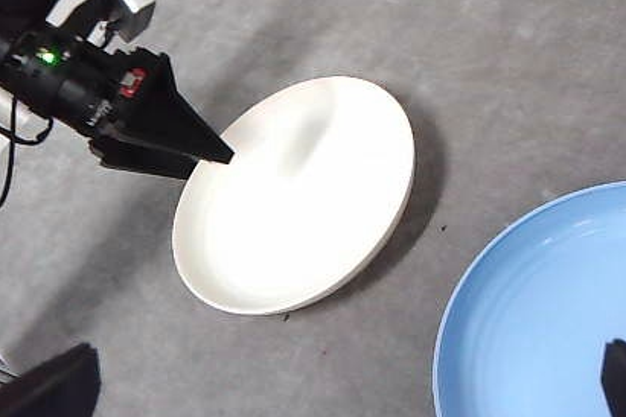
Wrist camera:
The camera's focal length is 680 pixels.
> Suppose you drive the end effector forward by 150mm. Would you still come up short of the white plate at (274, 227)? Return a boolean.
True
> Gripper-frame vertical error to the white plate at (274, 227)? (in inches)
Go 5.1in down.
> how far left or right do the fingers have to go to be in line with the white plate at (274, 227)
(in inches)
About 2.2in left, I think.
